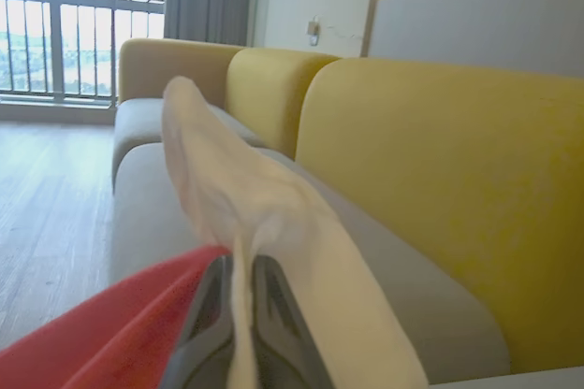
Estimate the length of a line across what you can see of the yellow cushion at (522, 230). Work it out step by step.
Actual size ≈ 44.6 cm
Opposite edges: (509, 349), (540, 76)
Size in pixels = √((540 - 509)² + (349 - 76)²) = 275 px
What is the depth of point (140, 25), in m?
3.564
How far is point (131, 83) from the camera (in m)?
2.675
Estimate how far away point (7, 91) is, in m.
3.503
